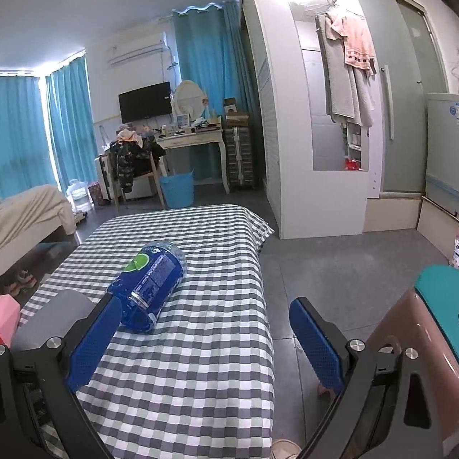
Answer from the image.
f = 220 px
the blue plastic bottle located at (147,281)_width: 2.3 inches
